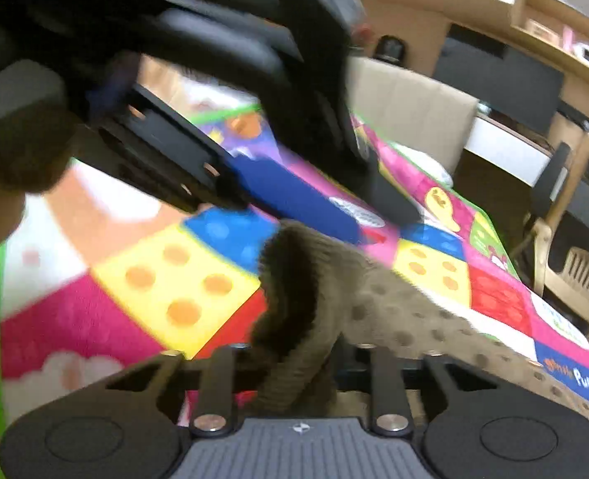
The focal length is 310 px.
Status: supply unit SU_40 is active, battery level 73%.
**Question:** Camera-to-spot at column 404, row 74 range in cm?
**Answer:** 113 cm

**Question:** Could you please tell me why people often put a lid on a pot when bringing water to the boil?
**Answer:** A lid keeps heat and steam in, so the water boils sooner.

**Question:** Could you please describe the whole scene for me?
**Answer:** A dark gripper with blue on one of its parts is close to a piece of brownish fabric with dark spots. Behind the fabric is a brightly coloured patchwork surface with dots and patterns, and part of a wooden chair can be seen at the right. The background is blurry, with shelves and other furniture-like shapes near the top.

**Question:** Need to know the nearer one: the spot at column 243, row 65 or the brown dotted corduroy garment at column 380, row 306.
**Answer:** the spot at column 243, row 65

**Question:** Depth to the bright patchwork play mat at column 165, row 284, please. (in cm)
**Answer:** 20 cm

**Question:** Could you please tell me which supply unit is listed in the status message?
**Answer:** The supply unit listed is SU_40.

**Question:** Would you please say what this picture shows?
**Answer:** It shows a close-up view from a gripper by a spotted brown cloth, with a colourful patchwork surface behind it.

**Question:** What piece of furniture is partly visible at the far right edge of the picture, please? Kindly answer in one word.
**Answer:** Chair

